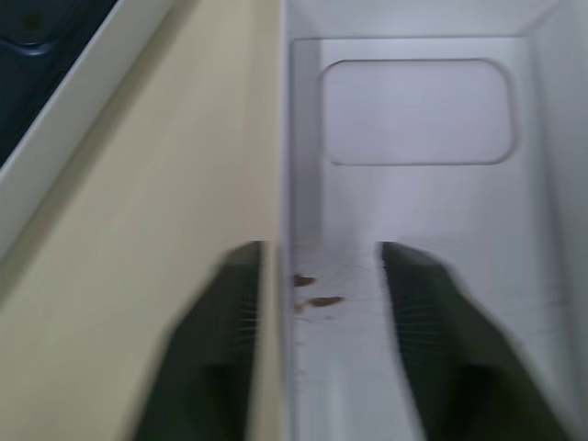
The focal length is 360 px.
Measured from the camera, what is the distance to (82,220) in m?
0.13

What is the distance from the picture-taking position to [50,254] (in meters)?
0.13

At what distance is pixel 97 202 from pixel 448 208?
0.13 meters

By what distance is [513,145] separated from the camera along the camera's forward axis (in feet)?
0.42

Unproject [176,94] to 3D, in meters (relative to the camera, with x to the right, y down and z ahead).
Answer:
(-0.043, -0.048, 0.138)

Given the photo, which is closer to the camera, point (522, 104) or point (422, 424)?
point (422, 424)

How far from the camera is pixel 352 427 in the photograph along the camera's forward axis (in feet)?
0.33

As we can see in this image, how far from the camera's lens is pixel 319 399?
4.10 inches

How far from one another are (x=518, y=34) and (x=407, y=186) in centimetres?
7.7

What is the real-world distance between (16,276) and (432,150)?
15.8 centimetres

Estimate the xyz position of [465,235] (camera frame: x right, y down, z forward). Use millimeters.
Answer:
(58, 5, 119)

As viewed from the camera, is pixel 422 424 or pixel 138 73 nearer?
pixel 422 424

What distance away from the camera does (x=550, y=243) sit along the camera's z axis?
12.0 cm

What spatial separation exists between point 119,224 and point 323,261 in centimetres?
7.5

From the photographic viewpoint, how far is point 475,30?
0.451ft

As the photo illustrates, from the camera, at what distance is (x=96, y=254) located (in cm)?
13.0

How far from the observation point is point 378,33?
137 mm

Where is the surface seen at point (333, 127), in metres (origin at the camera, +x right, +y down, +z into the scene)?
(0.016, -0.033, 0.127)

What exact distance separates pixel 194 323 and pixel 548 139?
0.430ft

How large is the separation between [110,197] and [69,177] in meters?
0.02
